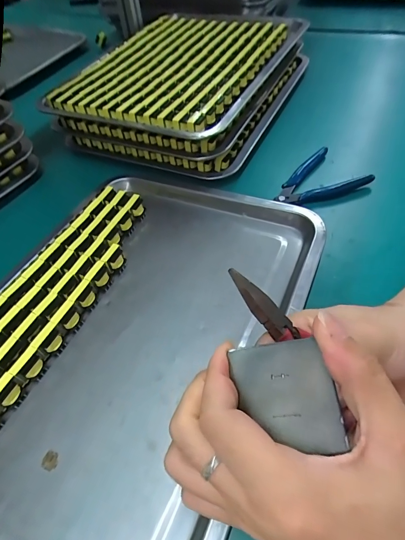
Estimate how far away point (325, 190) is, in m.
0.38
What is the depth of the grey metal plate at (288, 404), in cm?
15.1
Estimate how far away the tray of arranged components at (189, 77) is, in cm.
48.5
